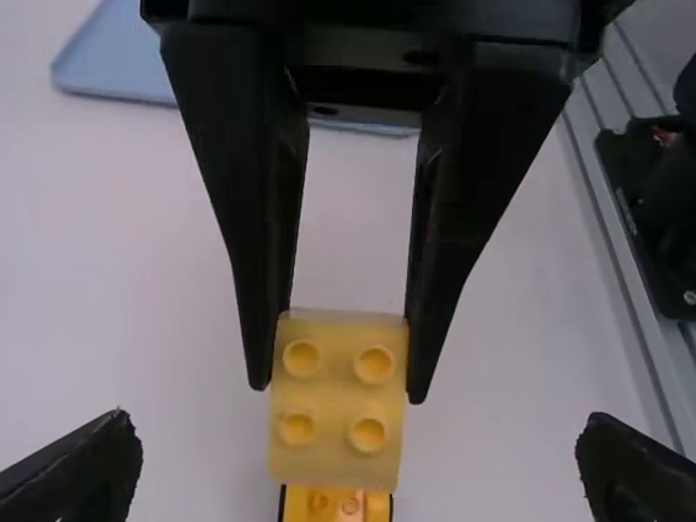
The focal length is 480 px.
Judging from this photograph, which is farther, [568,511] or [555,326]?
[555,326]

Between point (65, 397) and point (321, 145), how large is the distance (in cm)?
29.8

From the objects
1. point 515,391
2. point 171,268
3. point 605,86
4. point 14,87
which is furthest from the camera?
point 605,86

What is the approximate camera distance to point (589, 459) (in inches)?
3.54

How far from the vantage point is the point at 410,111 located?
5.17 inches

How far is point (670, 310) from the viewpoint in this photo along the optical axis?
0.34m

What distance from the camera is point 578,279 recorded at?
15.71 inches

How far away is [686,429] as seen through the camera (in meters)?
0.31

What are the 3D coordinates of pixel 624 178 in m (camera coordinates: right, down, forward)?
(0.246, -0.073, 0.422)

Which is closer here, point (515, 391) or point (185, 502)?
point (185, 502)

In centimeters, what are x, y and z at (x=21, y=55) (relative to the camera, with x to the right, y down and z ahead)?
(-33.8, -21.3, 49.9)

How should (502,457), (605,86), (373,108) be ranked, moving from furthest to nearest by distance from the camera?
(605,86), (502,457), (373,108)

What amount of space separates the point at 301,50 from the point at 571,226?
40.1 cm

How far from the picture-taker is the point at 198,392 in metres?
0.31

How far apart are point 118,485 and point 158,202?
13.62 inches

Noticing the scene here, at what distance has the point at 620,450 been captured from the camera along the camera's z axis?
79 millimetres

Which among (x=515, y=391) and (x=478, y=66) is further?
(x=515, y=391)

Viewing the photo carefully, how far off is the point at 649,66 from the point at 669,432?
473mm

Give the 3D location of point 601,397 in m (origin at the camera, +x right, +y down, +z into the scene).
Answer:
(0.181, 0.097, 0.337)

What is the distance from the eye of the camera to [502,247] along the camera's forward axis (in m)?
0.41

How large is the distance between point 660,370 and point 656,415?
1.28 inches

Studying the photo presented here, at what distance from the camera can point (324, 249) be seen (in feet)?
1.28

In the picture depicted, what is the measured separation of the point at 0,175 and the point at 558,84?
1.491 ft
